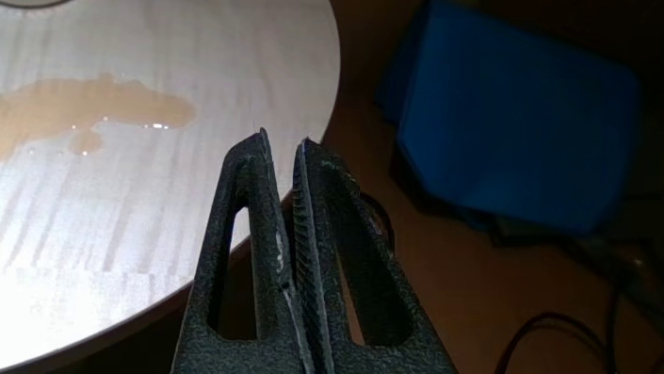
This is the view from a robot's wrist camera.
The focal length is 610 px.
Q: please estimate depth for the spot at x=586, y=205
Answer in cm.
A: 76.2
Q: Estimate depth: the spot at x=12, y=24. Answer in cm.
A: 41.4
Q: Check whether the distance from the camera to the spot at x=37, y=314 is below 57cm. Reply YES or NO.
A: YES.
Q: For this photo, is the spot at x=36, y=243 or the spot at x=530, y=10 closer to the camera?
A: spot at x=36, y=243
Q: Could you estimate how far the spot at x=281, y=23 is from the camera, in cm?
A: 46.8
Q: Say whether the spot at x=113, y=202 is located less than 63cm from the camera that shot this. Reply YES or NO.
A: YES.
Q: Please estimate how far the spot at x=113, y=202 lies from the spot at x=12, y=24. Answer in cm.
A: 18.4
